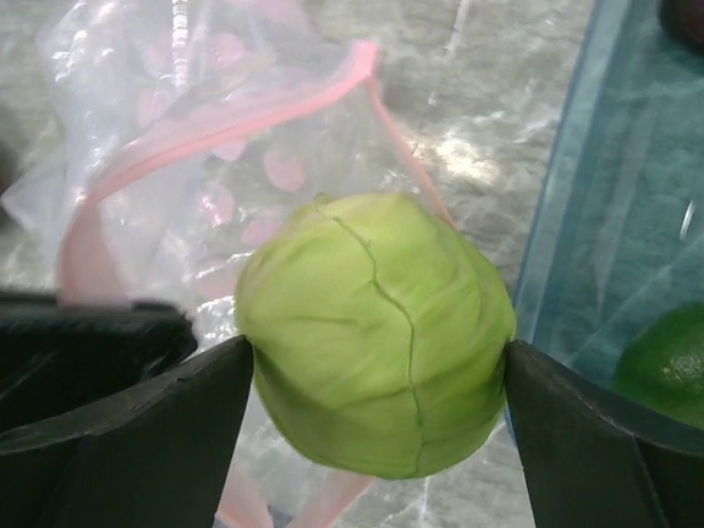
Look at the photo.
the pale green round vegetable at (373, 331) width (real): 8.0 centimetres
line length the pale green round vegetable at (373, 331) to the dark green round fruit at (694, 359): 17.2 centimetres
camera depth of the pale green round vegetable at (373, 331): 12.6 centimetres
